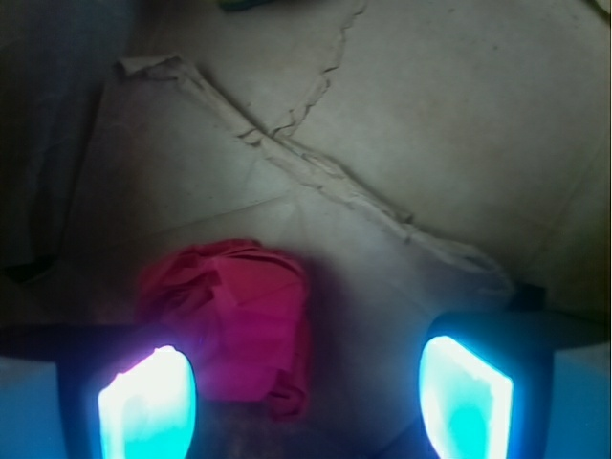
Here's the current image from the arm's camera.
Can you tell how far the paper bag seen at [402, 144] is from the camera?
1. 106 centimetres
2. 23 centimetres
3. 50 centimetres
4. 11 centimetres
4. 11 centimetres

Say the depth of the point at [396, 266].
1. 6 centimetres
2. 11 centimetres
2. 11 centimetres

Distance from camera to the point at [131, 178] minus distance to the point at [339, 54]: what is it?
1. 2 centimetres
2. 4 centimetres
1. 2 centimetres

